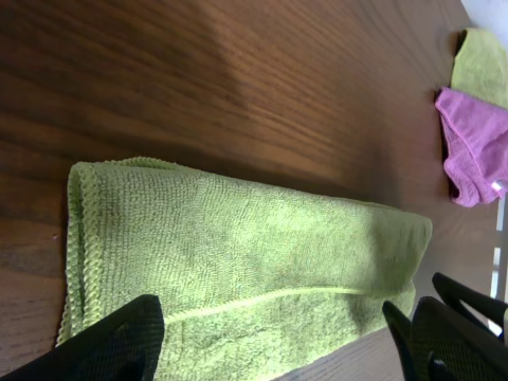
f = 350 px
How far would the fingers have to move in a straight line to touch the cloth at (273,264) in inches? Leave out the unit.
4.0
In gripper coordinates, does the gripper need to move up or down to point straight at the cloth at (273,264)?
down
